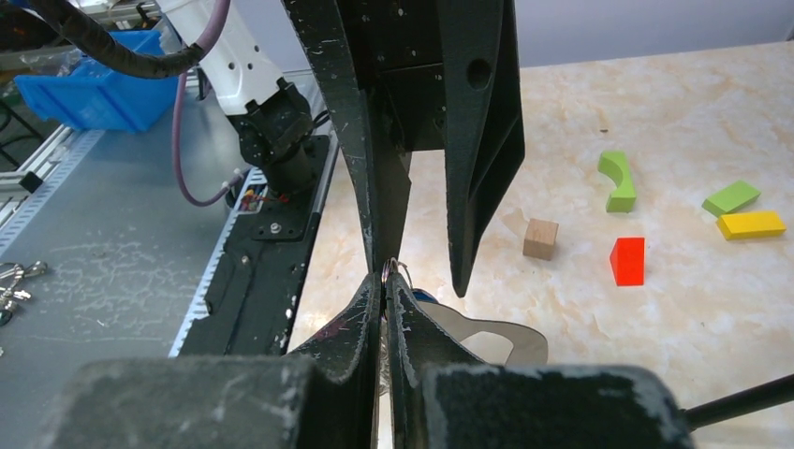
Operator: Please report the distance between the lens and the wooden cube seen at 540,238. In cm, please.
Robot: 41.9 cm
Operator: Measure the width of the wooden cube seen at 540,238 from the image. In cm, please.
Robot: 3.1 cm
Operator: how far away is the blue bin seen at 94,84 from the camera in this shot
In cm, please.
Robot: 64.3 cm
